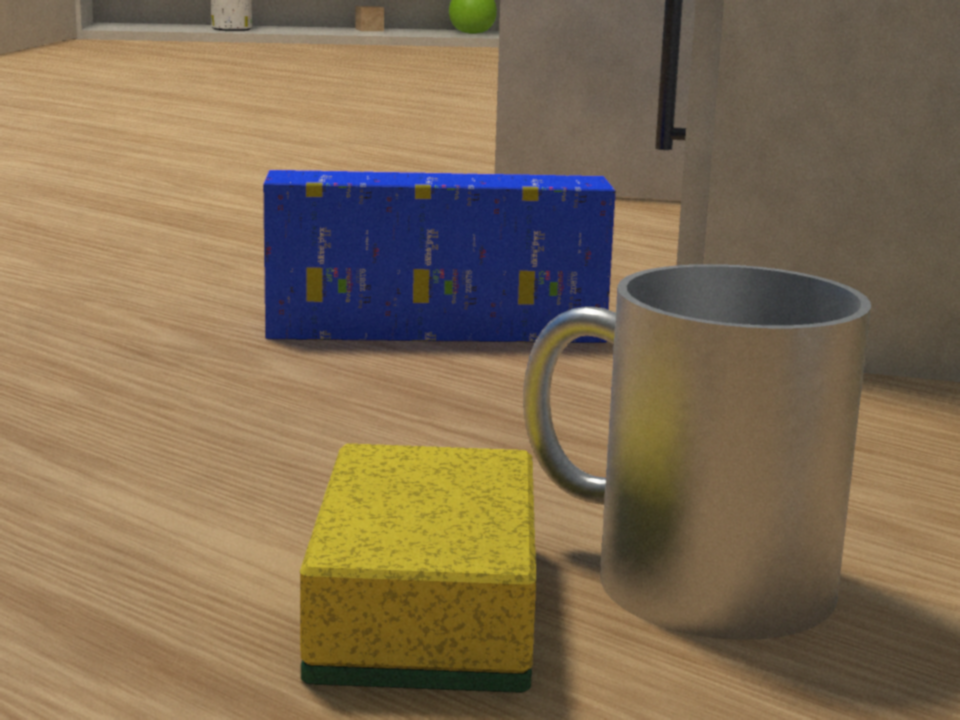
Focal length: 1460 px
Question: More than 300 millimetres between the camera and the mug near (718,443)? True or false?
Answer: true

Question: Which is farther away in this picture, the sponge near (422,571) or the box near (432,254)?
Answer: the box

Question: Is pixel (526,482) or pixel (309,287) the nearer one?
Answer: pixel (526,482)

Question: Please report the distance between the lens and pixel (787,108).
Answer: 715 millimetres

